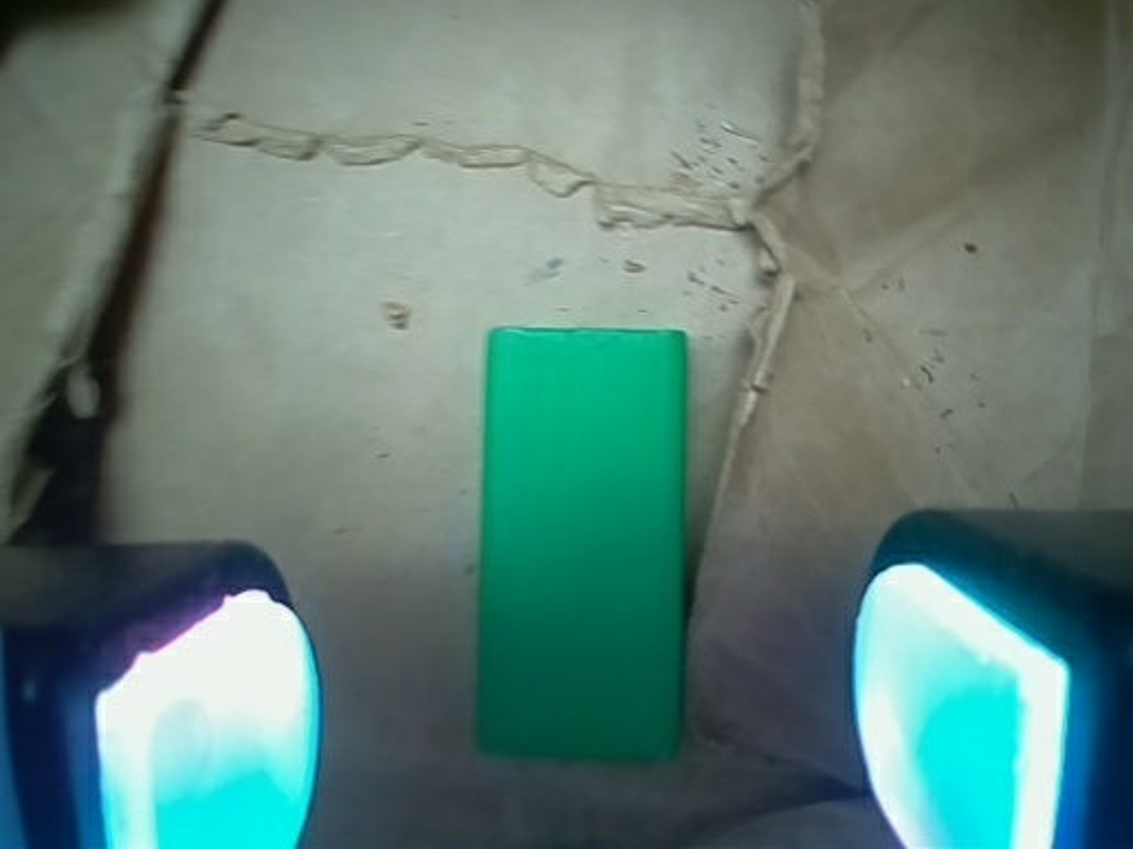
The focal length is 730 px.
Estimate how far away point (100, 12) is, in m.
0.123
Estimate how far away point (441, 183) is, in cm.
11.7
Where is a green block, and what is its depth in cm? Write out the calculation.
Position in the image: (584, 539)
Edges: (579, 760), (586, 329)
Span in the image = √((586 − 579)² + (760 − 329)²) = 431 px
Actual span ≈ 6.0 cm
Distance = focal length × actual span ÷ span in the image = 730 × 6.0 ÷ 431 = 10.2 cm
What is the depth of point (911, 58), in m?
0.107
